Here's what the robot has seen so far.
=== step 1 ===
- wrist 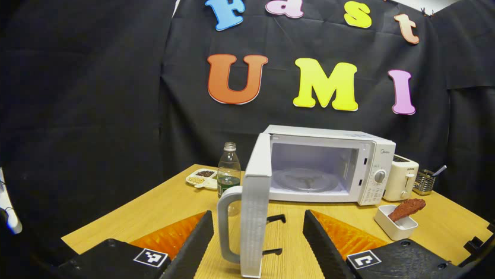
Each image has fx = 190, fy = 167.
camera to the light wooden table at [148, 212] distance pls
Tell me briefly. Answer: Roughly 42.9 centimeters from the viewpoint.
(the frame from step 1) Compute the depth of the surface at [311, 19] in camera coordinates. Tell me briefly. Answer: 81.6 centimeters, roughly.
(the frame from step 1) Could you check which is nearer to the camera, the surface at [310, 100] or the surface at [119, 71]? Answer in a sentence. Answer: The surface at [119, 71] sits closer.
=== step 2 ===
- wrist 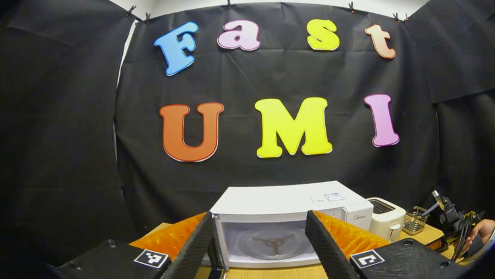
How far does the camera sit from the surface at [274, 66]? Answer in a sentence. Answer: Its depth is about 83.6 centimeters.
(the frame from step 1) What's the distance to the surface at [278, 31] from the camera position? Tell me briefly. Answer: About 85.2 centimeters from the camera.
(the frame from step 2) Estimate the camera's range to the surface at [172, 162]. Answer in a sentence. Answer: The depth is 81.1 centimeters.
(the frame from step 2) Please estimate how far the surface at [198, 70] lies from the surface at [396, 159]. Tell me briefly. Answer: Approximately 110.6 centimeters.
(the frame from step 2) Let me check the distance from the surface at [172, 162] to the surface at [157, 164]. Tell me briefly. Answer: 8.0 centimeters or so.
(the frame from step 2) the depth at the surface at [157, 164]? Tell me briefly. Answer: Somewhere near 80.5 centimeters.
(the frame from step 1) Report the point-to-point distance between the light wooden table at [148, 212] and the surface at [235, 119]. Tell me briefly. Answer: Straight line: 62.8 centimeters.
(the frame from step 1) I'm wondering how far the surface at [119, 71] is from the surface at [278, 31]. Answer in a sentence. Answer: The distance is about 82.8 centimeters.
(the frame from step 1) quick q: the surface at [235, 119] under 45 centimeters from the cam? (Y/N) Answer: N.
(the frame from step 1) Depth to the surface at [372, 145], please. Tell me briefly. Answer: Roughly 44.1 centimeters.
